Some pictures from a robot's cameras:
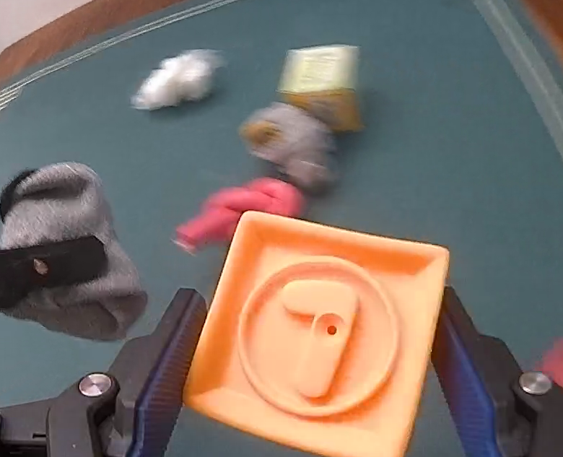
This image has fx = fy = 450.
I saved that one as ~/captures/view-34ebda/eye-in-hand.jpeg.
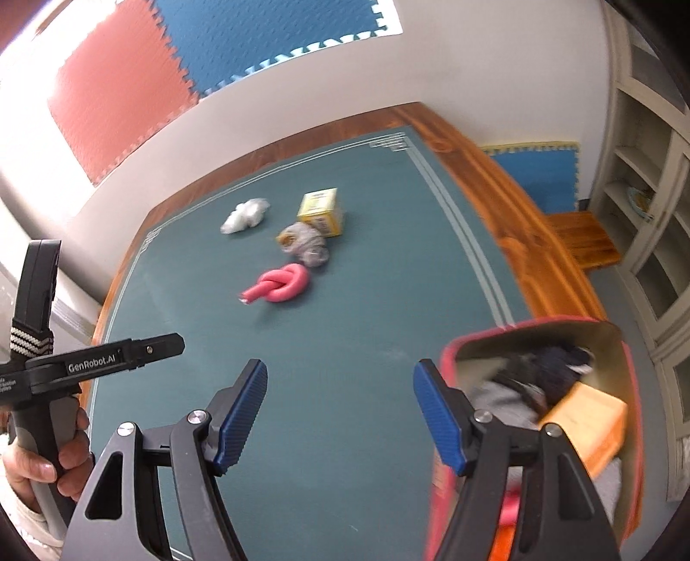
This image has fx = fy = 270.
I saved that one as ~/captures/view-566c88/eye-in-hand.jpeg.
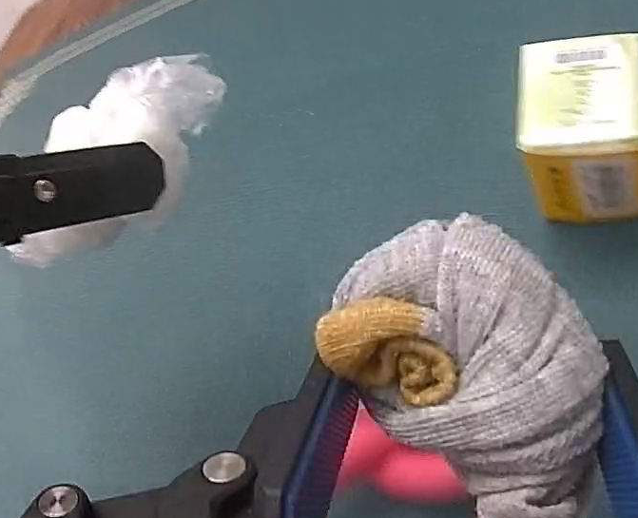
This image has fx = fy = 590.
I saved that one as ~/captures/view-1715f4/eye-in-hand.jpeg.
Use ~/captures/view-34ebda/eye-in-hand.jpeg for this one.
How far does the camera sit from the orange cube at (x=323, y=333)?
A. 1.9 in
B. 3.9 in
B
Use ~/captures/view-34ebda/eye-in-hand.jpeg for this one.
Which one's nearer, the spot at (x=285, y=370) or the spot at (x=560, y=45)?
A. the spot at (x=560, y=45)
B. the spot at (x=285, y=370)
B
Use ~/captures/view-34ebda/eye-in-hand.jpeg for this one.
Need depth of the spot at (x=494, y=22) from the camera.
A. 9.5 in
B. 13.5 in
B
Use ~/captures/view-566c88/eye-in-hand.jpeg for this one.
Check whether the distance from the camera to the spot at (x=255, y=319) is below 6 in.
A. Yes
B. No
B
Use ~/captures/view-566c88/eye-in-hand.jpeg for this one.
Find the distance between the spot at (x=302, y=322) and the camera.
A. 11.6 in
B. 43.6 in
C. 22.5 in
A
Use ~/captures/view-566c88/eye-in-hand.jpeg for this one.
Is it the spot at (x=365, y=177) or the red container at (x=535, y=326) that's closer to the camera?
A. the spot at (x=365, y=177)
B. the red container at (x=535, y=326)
B
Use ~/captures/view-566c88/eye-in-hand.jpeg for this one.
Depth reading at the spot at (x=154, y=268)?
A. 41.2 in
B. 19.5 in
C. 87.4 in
B
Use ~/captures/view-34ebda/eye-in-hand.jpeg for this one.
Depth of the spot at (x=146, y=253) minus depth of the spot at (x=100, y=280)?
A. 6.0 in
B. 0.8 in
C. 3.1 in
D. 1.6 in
A
